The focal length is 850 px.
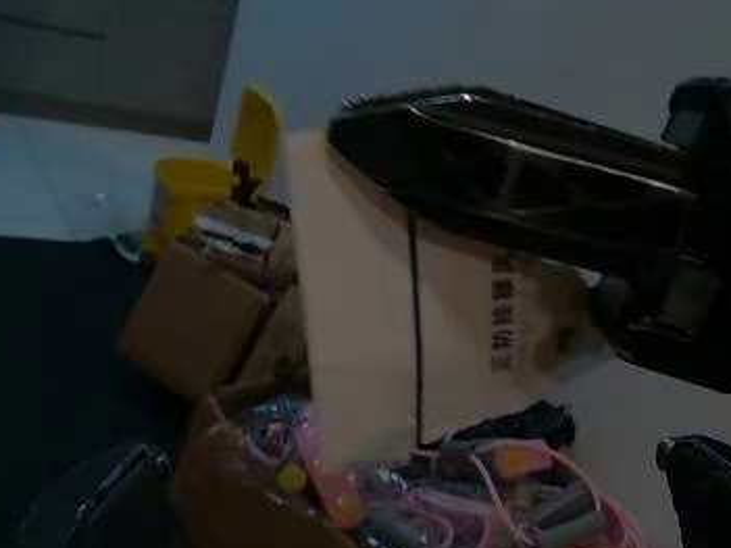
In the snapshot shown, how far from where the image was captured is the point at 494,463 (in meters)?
1.011

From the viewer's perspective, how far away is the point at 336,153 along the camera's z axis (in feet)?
0.646

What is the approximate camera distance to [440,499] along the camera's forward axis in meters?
0.989

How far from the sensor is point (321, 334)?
0.695 feet

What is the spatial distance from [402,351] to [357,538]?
30.17 inches

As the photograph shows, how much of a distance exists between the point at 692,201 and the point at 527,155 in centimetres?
3.4

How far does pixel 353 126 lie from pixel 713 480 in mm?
113

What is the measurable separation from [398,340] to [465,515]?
0.805 metres

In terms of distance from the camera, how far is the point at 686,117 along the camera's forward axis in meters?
0.182

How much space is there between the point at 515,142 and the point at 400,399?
0.246 feet

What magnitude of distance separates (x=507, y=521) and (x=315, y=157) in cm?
84.4

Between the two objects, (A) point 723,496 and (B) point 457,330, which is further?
(B) point 457,330

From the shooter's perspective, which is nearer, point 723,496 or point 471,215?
point 723,496

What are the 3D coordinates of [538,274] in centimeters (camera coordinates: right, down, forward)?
(4.2, 0.0, 20.7)

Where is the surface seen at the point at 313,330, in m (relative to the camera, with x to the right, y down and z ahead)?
(-0.013, 0.014, 0.212)

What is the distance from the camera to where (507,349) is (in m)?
0.215

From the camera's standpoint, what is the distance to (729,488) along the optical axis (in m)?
0.097

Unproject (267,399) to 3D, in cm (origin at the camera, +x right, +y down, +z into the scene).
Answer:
(-12.2, 15.7, 105.5)

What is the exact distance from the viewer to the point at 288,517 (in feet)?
3.054

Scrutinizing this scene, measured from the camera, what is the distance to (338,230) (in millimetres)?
203
